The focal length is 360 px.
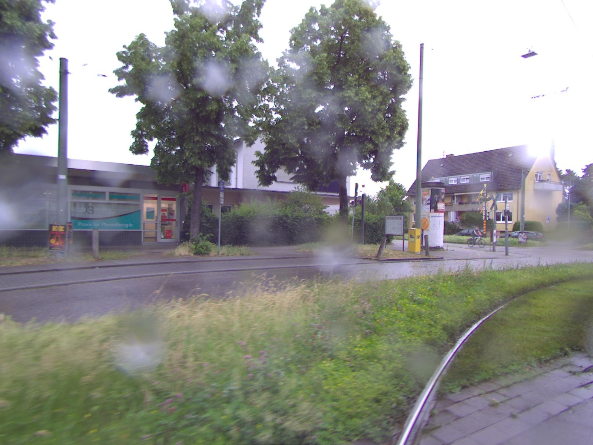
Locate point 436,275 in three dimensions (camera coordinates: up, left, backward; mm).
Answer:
(-1193, -3288, -8731)

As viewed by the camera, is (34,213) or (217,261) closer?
(217,261)

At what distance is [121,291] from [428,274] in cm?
1552

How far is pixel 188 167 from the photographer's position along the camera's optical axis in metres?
16.1

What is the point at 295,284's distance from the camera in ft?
21.3

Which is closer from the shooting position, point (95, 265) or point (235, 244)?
point (95, 265)

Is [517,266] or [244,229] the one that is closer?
[517,266]

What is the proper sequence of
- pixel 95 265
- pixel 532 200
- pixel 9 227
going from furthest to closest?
pixel 532 200
pixel 9 227
pixel 95 265

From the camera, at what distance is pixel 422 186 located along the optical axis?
23.3 meters

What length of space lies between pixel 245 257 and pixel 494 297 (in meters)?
8.52

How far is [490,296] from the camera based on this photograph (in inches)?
297

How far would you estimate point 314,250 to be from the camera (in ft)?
57.6

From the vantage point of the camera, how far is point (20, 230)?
52.4ft

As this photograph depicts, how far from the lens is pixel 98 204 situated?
1796 centimetres

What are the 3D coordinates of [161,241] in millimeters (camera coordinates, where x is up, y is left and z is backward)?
(-1004, 7318, -19371)

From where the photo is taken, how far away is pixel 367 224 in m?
25.8

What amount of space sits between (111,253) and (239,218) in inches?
336

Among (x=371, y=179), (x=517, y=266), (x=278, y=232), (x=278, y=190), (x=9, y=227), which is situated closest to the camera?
(x=517, y=266)

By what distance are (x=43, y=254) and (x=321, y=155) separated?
12341 millimetres

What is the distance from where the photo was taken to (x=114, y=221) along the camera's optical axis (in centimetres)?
1817

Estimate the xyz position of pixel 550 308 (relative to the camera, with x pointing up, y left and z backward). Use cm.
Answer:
(-141, -432, -642)

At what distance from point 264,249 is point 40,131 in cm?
1014

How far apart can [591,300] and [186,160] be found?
484 inches
